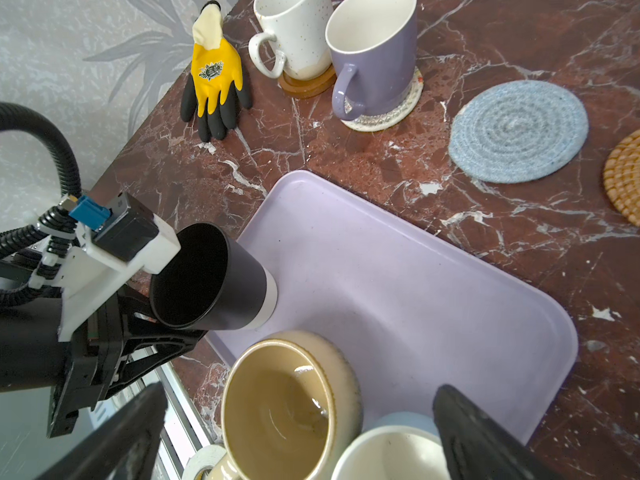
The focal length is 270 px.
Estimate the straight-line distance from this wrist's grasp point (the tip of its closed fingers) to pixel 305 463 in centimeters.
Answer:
13.1

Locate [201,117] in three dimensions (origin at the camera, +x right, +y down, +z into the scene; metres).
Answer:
(-0.194, -0.186, 0.424)

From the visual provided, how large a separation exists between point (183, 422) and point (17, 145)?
0.56m

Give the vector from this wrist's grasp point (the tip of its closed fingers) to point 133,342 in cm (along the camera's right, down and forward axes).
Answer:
(-13.1, 2.2, 9.9)

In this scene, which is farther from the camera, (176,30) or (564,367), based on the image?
(176,30)

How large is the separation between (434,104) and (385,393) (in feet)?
0.96

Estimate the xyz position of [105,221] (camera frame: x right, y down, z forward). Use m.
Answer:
(-0.134, -0.011, 0.157)

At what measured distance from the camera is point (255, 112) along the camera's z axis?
0.42m

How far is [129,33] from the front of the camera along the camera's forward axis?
0.50m

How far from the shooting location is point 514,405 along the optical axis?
21.4 centimetres

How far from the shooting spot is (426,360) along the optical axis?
0.787ft

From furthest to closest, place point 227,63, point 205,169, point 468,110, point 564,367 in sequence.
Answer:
1. point 227,63
2. point 205,169
3. point 468,110
4. point 564,367

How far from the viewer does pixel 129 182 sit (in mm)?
478

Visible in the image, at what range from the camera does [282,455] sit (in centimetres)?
19.7

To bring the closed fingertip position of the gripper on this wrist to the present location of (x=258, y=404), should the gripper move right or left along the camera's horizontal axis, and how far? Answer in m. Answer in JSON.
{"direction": "left", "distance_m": 0.040}

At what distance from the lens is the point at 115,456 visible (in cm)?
6.4

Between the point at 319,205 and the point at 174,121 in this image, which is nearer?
the point at 319,205

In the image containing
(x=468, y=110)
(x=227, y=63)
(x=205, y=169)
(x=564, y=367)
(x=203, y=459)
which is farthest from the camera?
(x=227, y=63)

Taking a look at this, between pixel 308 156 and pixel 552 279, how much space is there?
0.892 ft

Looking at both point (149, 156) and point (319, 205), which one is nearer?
point (319, 205)

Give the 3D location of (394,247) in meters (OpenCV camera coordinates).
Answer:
(0.073, 0.007, 0.280)

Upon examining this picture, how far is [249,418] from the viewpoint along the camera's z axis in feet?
0.67

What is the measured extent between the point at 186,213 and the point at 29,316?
0.26 meters

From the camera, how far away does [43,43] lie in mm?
421

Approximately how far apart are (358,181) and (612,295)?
225 mm

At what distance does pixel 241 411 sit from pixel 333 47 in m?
0.33

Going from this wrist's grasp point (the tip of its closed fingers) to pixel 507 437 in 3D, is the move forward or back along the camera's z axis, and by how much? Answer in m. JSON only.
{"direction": "back", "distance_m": 0.022}
